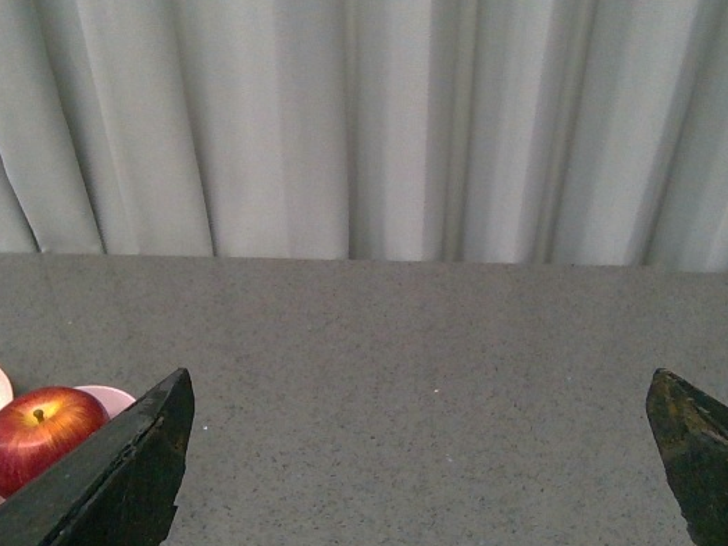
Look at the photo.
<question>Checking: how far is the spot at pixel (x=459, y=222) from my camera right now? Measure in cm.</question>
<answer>72.3 centimetres</answer>
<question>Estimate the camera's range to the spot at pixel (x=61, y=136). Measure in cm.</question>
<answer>62.8 centimetres</answer>
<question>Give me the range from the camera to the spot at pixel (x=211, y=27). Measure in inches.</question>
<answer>22.4 inches</answer>
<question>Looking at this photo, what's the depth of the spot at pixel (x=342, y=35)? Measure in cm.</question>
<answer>58.1 centimetres</answer>
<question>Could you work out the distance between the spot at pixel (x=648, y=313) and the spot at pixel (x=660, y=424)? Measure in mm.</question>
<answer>570 millimetres</answer>
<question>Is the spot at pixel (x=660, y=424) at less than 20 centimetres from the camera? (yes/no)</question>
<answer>yes</answer>
